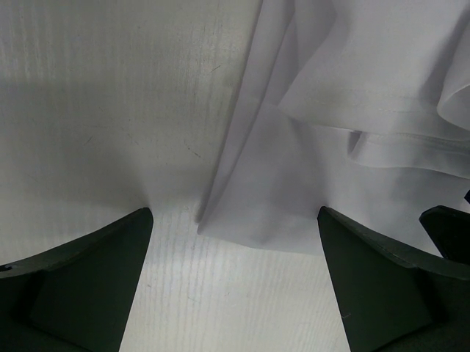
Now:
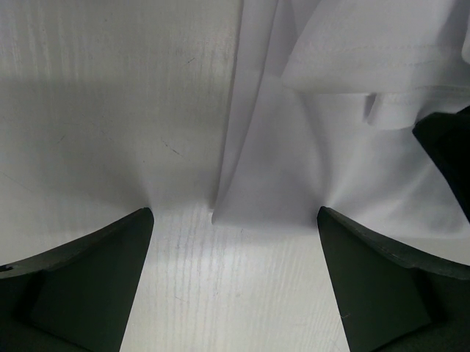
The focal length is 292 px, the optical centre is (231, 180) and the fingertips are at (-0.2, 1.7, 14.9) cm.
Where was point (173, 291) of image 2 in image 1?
[186, 291]
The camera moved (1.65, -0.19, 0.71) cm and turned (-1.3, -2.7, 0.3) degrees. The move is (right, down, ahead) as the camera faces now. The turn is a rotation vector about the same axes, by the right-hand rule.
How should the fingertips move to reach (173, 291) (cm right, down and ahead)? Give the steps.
Same point in image 1: (186, 291)
Lens distortion: small
With the camera's turn undone = (186, 291) rotated by (1.3, 2.7, -0.3) degrees = (201, 283)
Disparity in x = 201 - 173 = 28 px
Pixels from centre = 201 - 231 = -30 px
Depth = (focal length * move right - pixels from centre * move ahead) / disparity = (292 * 1.65 - (-30) * 0.71) / 28 = (481.8 - (-21.3)) / 28 = 503.1 / 28 = 18.0 cm
Right of the camera = (x - centre x) * depth / focal length = (173 - 231) * 18.0 / 292 = -3.6 cm
Down from the camera = (y - centre y) * depth / focal length = (291 - 180) * 18.0 / 292 = 6.8 cm
From the fingertips = (right, down, depth) - fingertips = (-3.6, 6.8, 18.0) - (-0.2, 1.7, 14.9) = (-3.4, 5.1, 3.1) cm
Between the fingers? no
